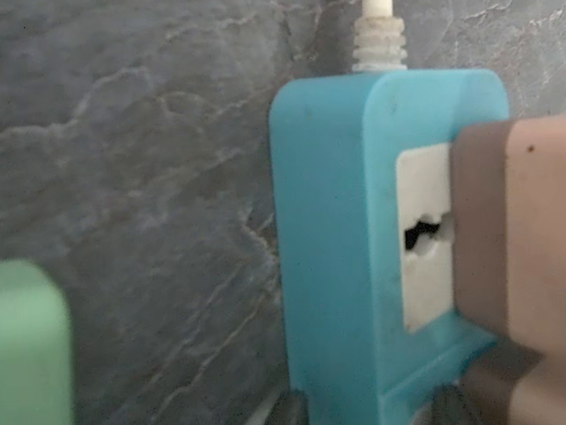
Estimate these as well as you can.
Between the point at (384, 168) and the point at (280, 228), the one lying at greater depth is the point at (280, 228).
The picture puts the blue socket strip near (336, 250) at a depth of 8.9 cm.
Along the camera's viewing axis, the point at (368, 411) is 9.0 cm out.
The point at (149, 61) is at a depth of 8.7 cm.
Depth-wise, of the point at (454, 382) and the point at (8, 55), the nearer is the point at (8, 55).
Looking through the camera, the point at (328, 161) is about 8.7 cm away.
